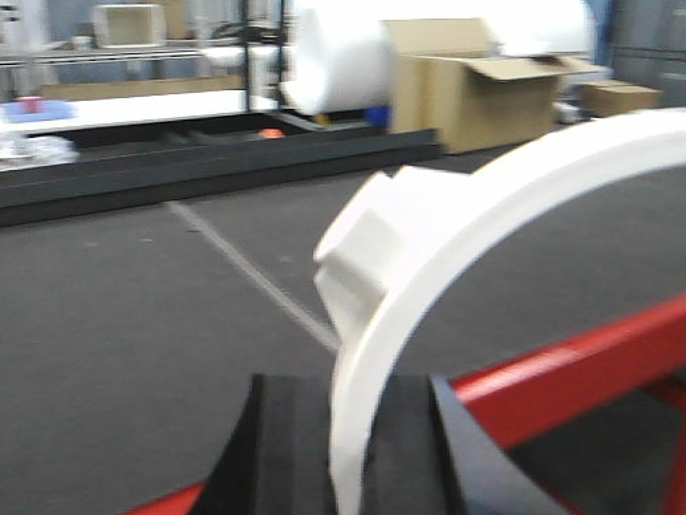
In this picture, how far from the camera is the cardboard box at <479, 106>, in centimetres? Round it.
170

